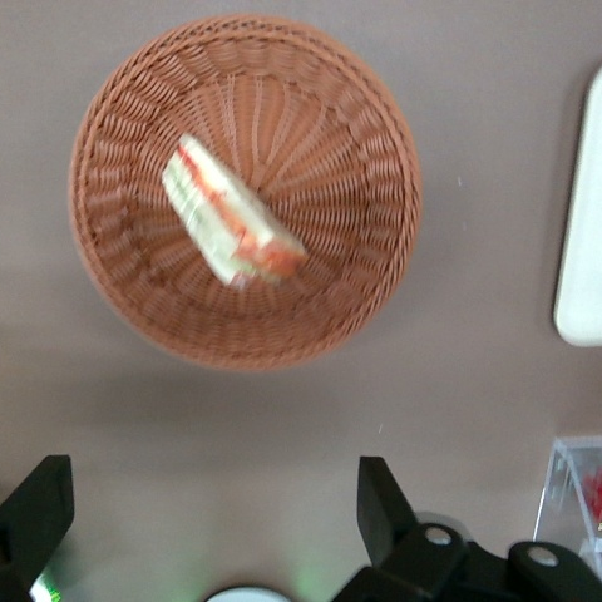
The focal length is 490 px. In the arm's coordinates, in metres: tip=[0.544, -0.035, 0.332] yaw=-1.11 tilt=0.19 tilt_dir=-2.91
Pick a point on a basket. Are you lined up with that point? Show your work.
Basket: pixel (272, 94)
Going straight down, the gripper lands at: (254, 245)
Gap right in the picture ~ 0.017 m
Gap up in the picture ~ 0.132 m
Picture right, in the arm's axes = (cos(yaw), sin(yaw)) = (cos(-1.11), sin(-1.11)) = (0.445, -0.896)
Picture up, in the arm's axes = (-sin(yaw), cos(yaw)) = (0.896, 0.445)
Move = gap right * picture right + gap up * picture up = 0.017 * (0.445, -0.896) + 0.132 * (0.896, 0.445) = (0.126, 0.044) m
Goal = tip + move = (0.544, -0.035) + (0.126, 0.044) = (0.670, 0.009) m
Distance to move = sqrt(0.126**2 + 0.044**2) = 0.133 m
Lined up (within 0.02 m)? 0.133 >= 0.02, so no
